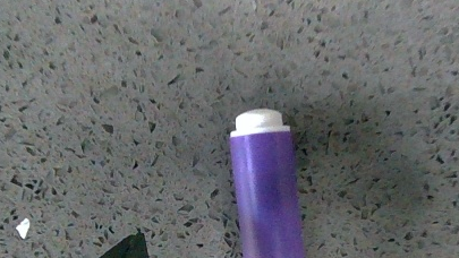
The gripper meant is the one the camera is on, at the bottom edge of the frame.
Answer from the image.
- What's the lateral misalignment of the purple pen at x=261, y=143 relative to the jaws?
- left: 1.5 cm
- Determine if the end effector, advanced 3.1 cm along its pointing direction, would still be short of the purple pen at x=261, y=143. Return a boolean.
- false
